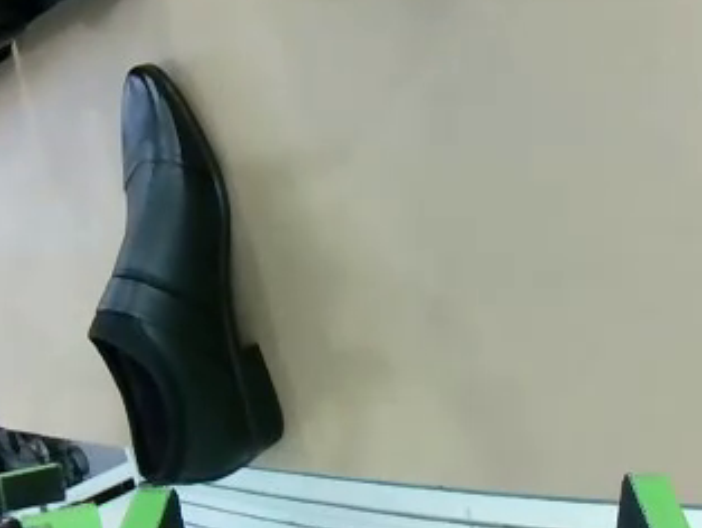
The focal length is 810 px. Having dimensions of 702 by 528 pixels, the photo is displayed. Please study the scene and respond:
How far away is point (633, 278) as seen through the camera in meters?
0.356

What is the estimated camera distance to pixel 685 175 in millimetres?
328

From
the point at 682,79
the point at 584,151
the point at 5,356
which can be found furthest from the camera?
the point at 5,356

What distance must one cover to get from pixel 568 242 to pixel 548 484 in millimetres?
134

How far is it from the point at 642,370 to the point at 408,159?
0.528 ft

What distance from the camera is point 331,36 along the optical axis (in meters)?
0.436

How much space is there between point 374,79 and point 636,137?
0.482 feet

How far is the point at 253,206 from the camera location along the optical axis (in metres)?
0.512

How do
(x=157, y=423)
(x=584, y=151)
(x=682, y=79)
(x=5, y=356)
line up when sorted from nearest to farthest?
(x=682, y=79), (x=584, y=151), (x=157, y=423), (x=5, y=356)

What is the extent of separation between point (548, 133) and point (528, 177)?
2.4 centimetres

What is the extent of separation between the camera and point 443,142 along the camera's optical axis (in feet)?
1.331

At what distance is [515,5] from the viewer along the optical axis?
1.181 ft

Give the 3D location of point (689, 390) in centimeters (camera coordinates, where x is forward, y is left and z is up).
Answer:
(35.0, -15.5, -5.8)

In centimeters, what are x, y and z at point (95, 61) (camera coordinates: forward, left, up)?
(59.2, 19.7, 15.5)

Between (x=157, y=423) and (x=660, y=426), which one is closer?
(x=660, y=426)

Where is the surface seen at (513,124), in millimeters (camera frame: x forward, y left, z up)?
(377, -76, 66)

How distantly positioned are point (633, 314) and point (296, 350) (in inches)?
9.09

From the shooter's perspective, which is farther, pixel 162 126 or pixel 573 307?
pixel 162 126

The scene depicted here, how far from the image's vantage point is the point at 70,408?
760 mm

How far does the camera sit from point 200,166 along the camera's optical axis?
0.506m

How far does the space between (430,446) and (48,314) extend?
1.448 feet

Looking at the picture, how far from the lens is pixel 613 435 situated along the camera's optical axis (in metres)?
0.383

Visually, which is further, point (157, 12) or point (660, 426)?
point (157, 12)
